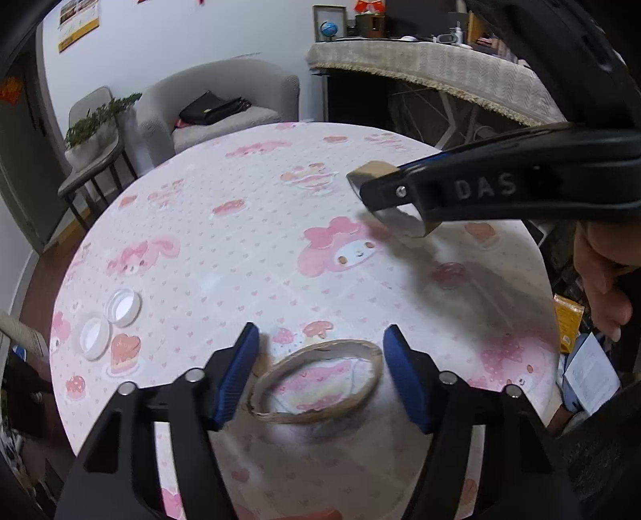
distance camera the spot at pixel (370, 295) 13.8 centimeters.
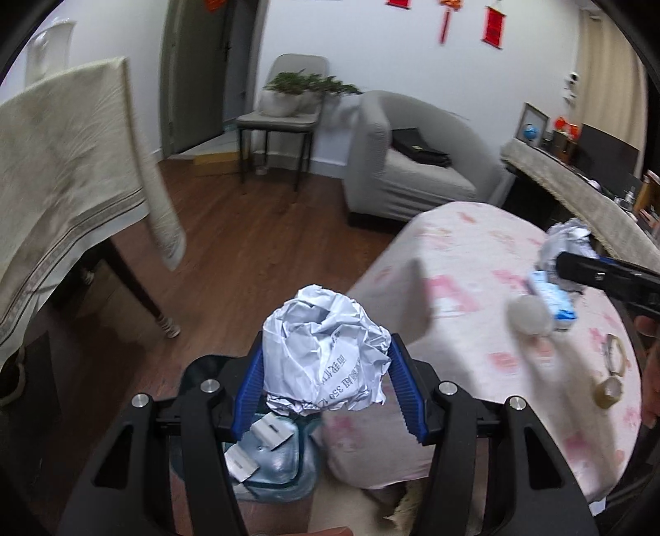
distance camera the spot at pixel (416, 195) 101.6 centimeters.
